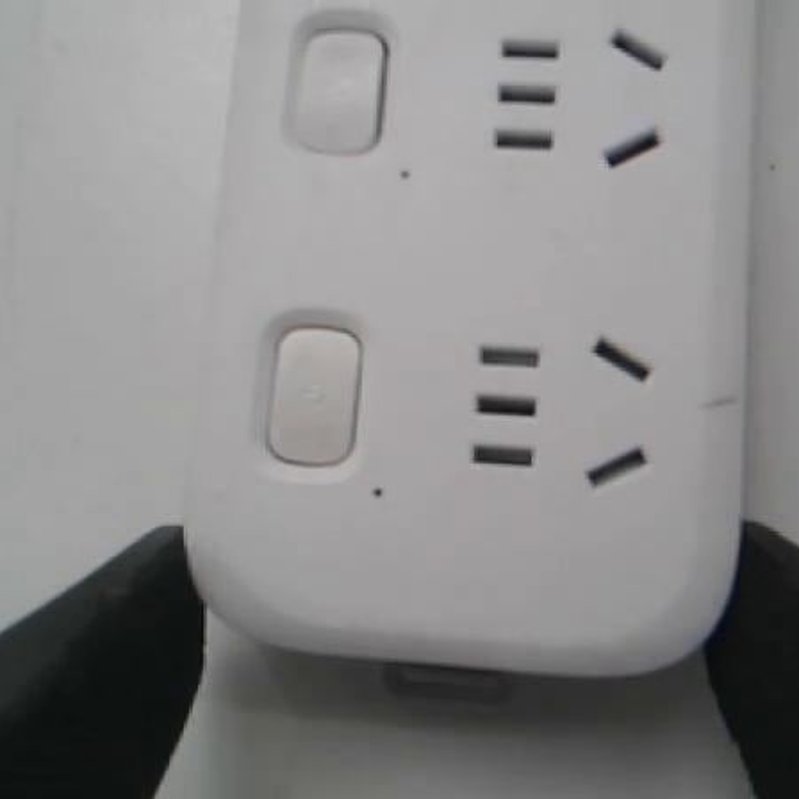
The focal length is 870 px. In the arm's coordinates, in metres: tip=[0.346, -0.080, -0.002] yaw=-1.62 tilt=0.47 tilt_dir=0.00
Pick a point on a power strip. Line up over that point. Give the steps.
Power strip: at (468, 462)
Spot straight below the gripper: (463, 622)
Gap right in the image ≈ 0.000 m
Gap up in the image ≈ 0.021 m
Image right, in the arm's axes = (cos(yaw), sin(yaw)) = (cos(-1.62), sin(-1.62)) = (-0.049, -0.999)
Image up, in the arm's axes = (-sin(yaw), cos(yaw)) = (0.999, -0.049)
Move = gap right * image right + gap up * image up = 0.000 * (-0.049, -0.999) + 0.021 * (0.999, -0.049) = (0.021, -0.001) m
Target = tip + move = (0.346, -0.080) + (0.021, -0.001) = (0.367, -0.081) m
Distance to move = sqrt(0.021^2 + (-0.001)^2) = 0.021 m
Already lined up (within 0.02 m)? 0.021 >= 0.02, so no
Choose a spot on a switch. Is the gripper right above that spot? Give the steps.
Switch: at (337, 115)
Spot straight below the gripper: (463, 622)
Gap right in the image ≈ -0.017 m
Gap up in the image ≈ 0.066 m
Image right, in the arm's axes = (cos(yaw), sin(yaw)) = (cos(-1.62), sin(-1.62)) = (-0.049, -0.999)
Image up, in the arm's axes = (-sin(yaw), cos(yaw)) = (0.999, -0.049)
Move = gap right * image right + gap up * image up = -0.017 * (-0.049, -0.999) + 0.066 * (0.999, -0.049) = (0.067, 0.014) m
Target = tip + move = (0.346, -0.080) + (0.067, 0.014) = (0.413, -0.066) m
Distance to move = sqrt(0.067^2 + 0.014^2) = 0.068 m
Lined up (within 0.02 m)? 0.068 >= 0.02, so no
